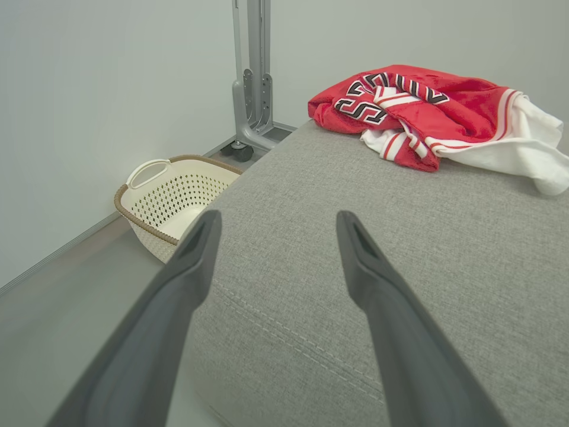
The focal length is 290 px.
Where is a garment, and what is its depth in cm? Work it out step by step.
Location: (428, 114)
Edge pixels: (313, 98), (557, 145)
Apparent size = sqrt((557 - 313)^2 + (145 - 98)^2) = 248 px
True size: about 27.1 cm
Distance from the camera = focal length * true size / apparent size = 290 * 27.1 / 248 = 31.7 cm
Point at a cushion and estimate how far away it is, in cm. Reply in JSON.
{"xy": [521, 263], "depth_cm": 20.1}
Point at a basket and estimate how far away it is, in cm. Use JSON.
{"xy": [160, 203], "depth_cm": 69.0}
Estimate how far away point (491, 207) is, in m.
0.240
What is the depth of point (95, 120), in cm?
54.0
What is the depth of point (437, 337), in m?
0.061
